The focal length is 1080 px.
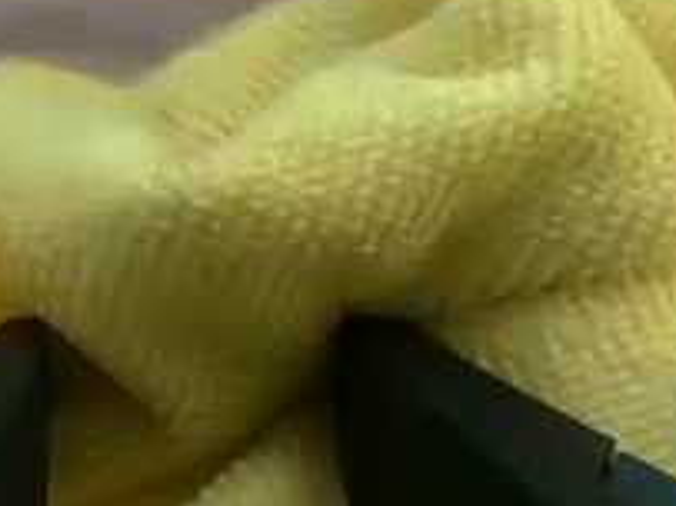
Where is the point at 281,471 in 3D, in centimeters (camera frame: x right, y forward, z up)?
(-0.6, 10.4, -2.0)

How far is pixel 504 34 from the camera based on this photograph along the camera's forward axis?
0.322 feet

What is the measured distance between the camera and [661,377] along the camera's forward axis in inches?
3.90

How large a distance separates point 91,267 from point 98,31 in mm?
80

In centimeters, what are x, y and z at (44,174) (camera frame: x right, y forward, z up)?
(-2.7, 9.7, 0.7)

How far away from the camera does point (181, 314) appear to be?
0.311 ft

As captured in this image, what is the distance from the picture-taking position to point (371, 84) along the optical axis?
9.7 cm

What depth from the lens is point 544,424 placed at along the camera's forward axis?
8.6 cm

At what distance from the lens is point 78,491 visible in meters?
0.105

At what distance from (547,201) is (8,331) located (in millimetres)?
49

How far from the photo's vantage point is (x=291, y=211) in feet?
0.297

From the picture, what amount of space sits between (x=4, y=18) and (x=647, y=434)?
11.0 centimetres

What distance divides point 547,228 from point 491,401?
0.056ft

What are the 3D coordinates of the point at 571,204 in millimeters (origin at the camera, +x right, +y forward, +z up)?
(19, 98, 4)

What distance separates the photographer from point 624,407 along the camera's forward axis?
0.098 metres

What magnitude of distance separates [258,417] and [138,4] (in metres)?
0.083

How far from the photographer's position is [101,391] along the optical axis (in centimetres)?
10.2
